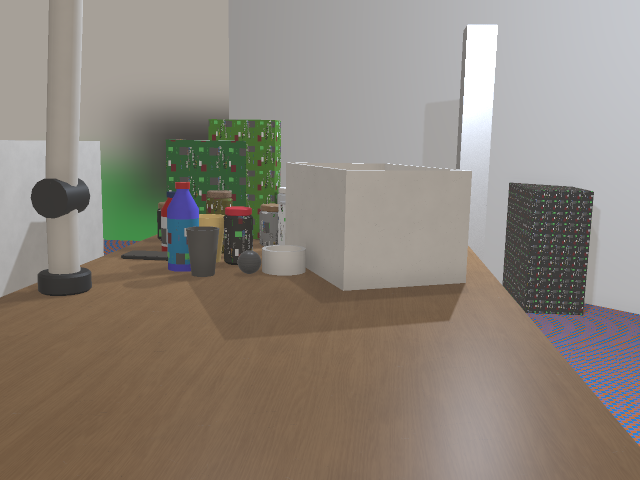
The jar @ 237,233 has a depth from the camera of 1.34m.
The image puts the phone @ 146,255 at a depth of 1.40m.
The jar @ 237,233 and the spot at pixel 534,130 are 3.42m apart.
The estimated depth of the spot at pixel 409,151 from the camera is 5.05m.
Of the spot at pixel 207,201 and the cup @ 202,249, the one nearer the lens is the cup @ 202,249.
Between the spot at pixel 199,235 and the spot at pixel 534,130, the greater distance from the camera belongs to the spot at pixel 534,130.
